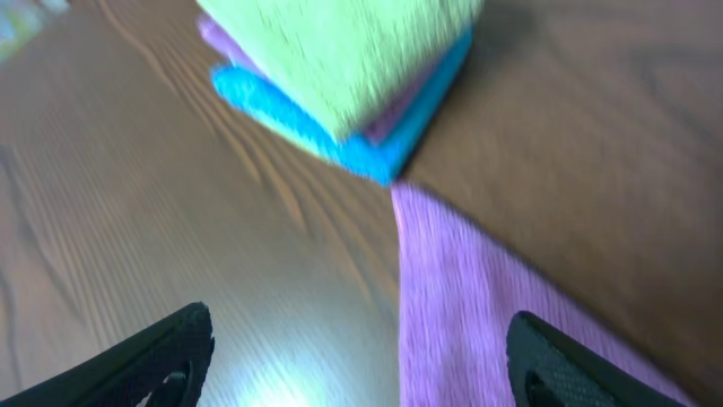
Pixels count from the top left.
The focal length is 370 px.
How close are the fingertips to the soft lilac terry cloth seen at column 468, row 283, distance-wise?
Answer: 14 cm
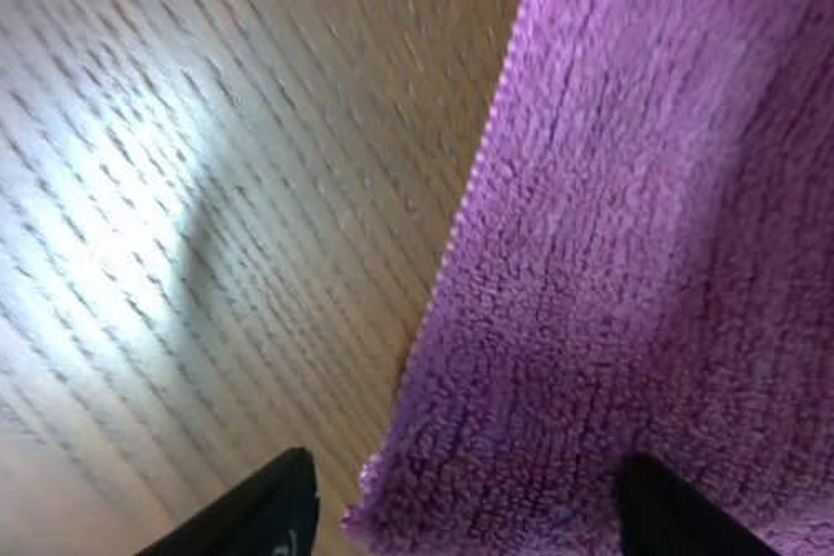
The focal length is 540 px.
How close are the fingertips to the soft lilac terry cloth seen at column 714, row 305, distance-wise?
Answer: 6 cm
